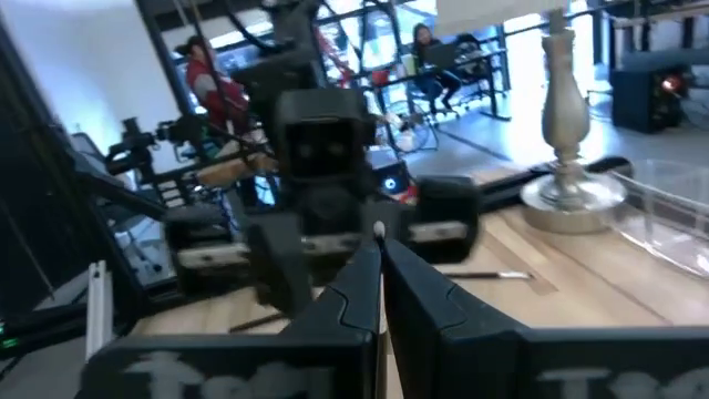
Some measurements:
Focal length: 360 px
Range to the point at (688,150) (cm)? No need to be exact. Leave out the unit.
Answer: 234
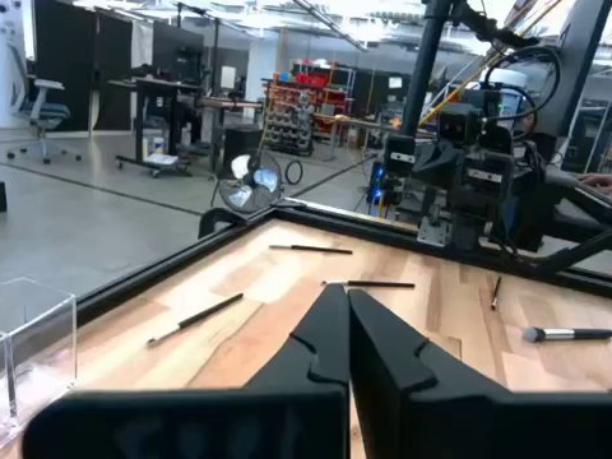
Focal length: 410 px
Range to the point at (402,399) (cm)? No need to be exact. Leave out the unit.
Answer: 6
